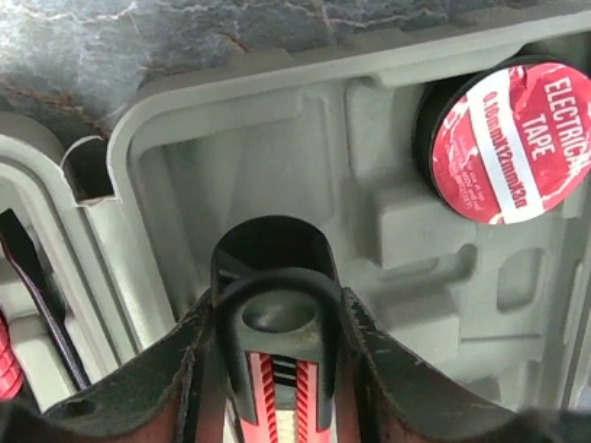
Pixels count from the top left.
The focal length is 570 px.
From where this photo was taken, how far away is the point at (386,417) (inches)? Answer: 3 in
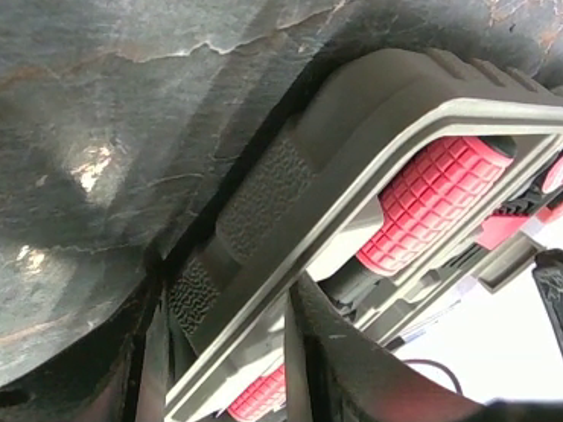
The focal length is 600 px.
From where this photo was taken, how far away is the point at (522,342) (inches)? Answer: 33 in
